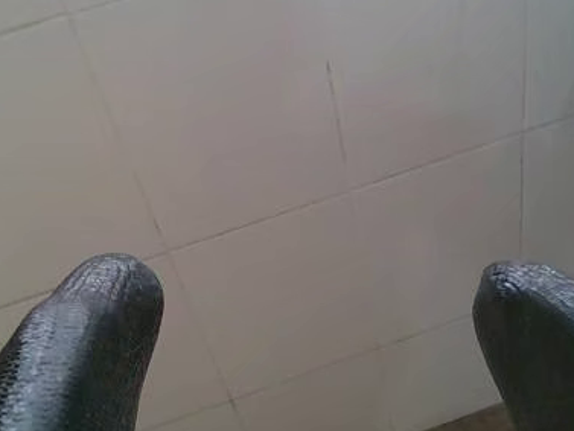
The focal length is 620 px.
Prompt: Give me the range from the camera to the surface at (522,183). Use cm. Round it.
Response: 72

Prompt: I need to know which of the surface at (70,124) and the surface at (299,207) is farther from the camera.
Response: surface at (299,207)

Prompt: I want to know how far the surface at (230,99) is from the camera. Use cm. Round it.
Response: 56

